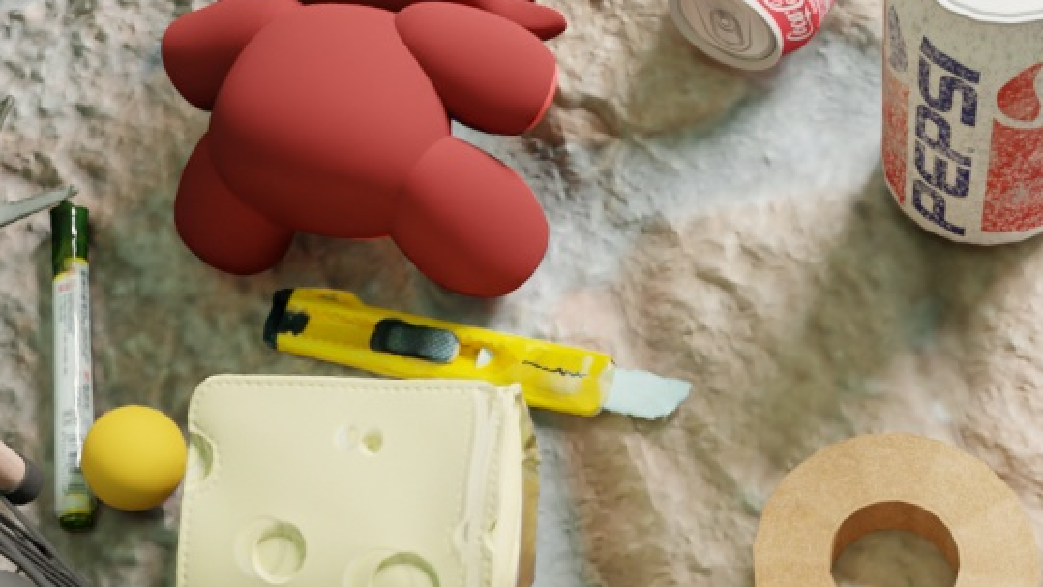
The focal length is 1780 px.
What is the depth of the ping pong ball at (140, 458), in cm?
67.9
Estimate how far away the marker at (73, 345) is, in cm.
71.8
